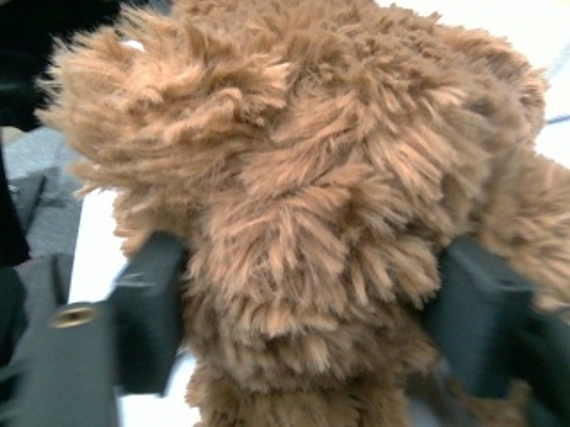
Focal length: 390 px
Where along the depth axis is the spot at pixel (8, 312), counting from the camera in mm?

300

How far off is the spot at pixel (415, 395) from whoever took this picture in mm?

164

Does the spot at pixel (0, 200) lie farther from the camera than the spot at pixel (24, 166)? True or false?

false

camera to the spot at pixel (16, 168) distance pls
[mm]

1391

